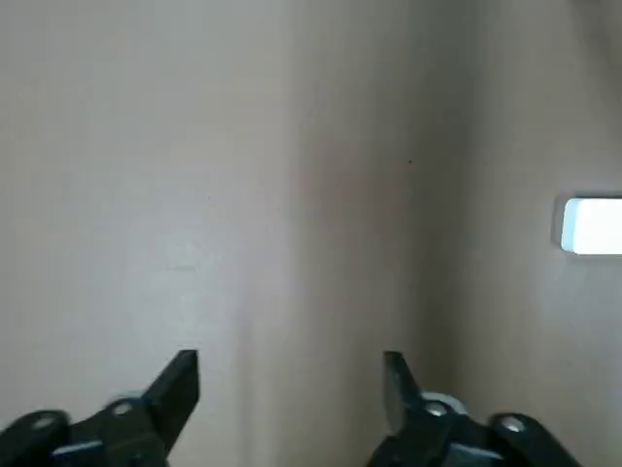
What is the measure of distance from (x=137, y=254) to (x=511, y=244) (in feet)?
1.897

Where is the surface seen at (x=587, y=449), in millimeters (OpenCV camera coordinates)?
(501, 383, 683)

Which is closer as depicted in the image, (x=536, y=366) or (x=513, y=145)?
(x=513, y=145)

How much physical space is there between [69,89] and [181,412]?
21.05 inches

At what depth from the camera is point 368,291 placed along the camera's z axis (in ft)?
1.935

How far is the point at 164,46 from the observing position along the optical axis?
1.664ft

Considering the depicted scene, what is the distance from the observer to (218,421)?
594mm

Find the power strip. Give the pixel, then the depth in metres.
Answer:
[593, 225], 0.587 metres

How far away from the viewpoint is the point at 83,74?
0.501 meters

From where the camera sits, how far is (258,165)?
1.784 ft

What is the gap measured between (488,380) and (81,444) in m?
0.678

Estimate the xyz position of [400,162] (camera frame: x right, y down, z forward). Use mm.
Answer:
(132, -114, 566)

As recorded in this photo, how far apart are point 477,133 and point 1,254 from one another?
712 millimetres

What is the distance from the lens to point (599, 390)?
0.667 m

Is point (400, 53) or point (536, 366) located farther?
point (536, 366)

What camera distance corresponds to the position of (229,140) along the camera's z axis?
21.04 inches

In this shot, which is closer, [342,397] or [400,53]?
[400,53]

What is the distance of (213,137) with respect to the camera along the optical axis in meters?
0.531
